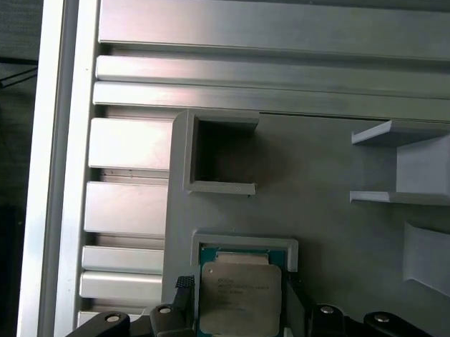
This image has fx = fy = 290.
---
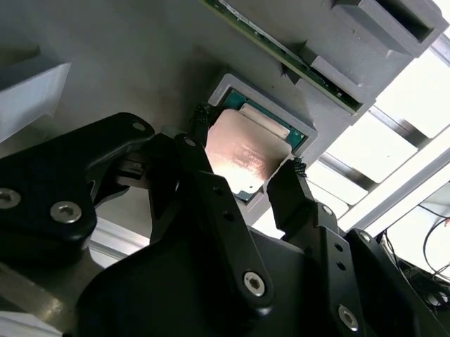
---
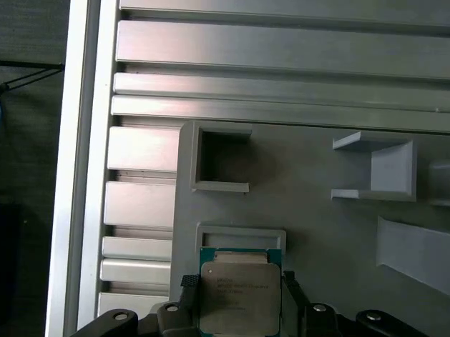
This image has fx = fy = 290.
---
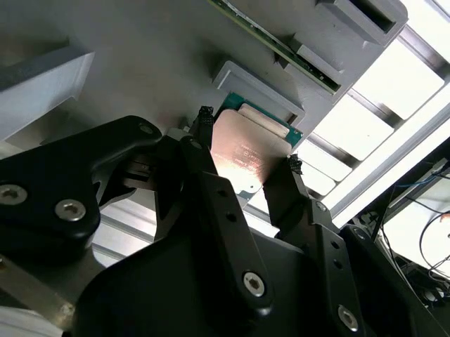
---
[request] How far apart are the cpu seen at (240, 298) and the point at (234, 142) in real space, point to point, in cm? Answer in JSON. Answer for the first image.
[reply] {"answer_cm": 9}
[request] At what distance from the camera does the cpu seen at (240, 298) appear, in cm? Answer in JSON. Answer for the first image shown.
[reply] {"answer_cm": 15}
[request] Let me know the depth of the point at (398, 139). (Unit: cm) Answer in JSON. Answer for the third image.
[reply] {"answer_cm": 16}
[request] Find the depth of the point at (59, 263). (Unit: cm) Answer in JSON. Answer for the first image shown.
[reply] {"answer_cm": 17}
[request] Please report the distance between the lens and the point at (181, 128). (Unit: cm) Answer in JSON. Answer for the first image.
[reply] {"answer_cm": 17}
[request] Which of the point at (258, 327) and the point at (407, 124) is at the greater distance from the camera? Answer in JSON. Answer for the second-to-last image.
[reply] {"answer": "point at (407, 124)"}
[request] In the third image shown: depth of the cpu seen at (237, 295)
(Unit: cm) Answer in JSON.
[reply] {"answer_cm": 15}
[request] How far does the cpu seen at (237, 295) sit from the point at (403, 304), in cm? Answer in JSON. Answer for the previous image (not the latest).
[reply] {"answer_cm": 13}
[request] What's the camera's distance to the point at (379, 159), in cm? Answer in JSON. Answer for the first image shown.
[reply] {"answer_cm": 17}
